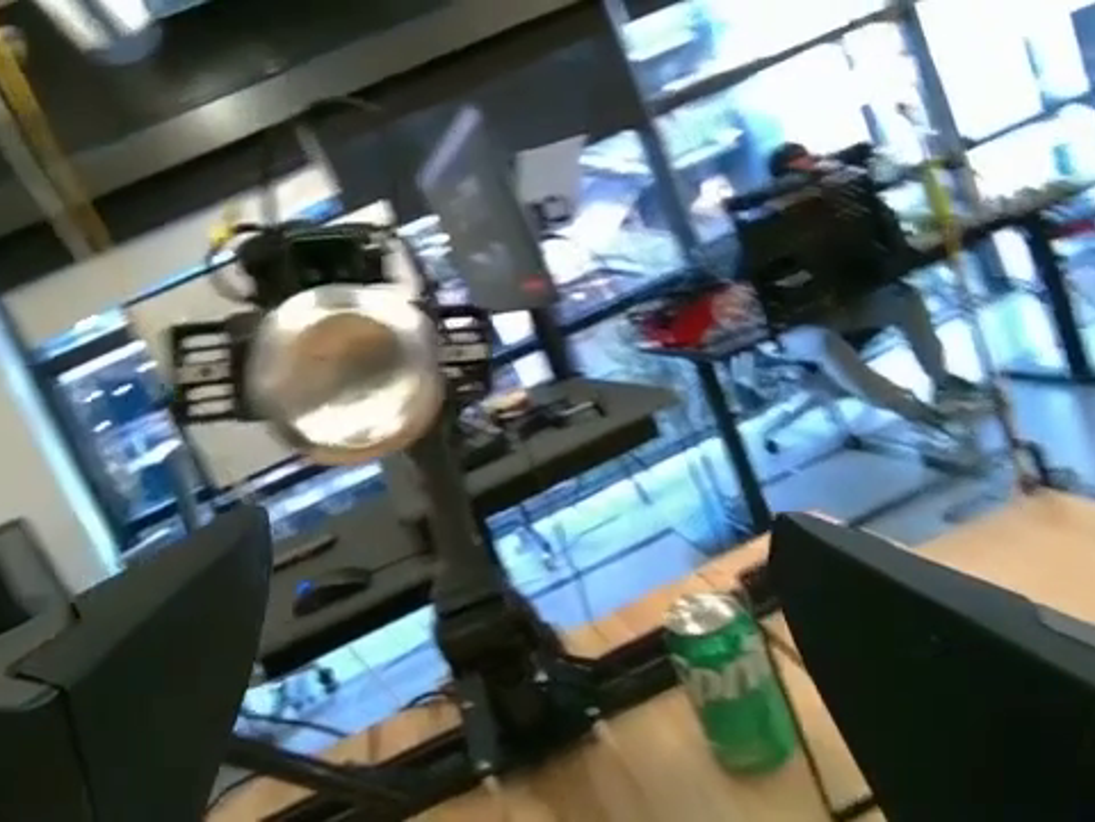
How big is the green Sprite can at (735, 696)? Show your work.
Physical size ≈ 13.3 cm
Endpoints: (696, 594), (764, 771)
Size in the image = √((764 − 696)² + (771 − 594)²) = 190 px
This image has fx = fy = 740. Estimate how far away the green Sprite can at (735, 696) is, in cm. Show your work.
Distance from the camera = focal length × physical size / size in the image = 740 × 13.3 / 190 = 51.8 cm
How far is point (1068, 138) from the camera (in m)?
3.67
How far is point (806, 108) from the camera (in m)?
3.64
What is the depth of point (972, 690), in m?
0.07
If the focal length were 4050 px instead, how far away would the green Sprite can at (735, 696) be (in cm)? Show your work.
Distance from the camera = focal length × physical size / size in the image = 4050 × 13.3 / 190 = 283.5 cm
